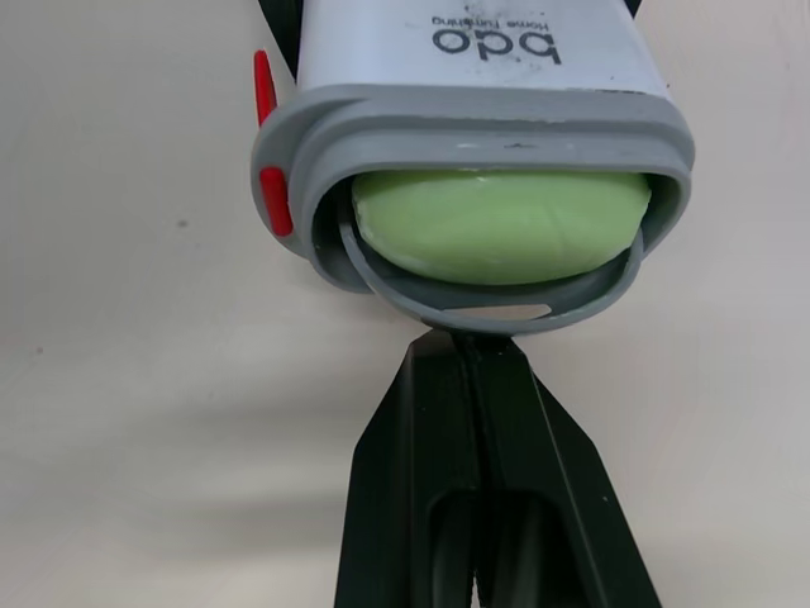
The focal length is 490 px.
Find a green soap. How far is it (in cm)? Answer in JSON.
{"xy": [457, 227], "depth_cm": 7.3}
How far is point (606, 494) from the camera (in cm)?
6.0
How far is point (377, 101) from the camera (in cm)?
7.0
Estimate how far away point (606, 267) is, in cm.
8.4
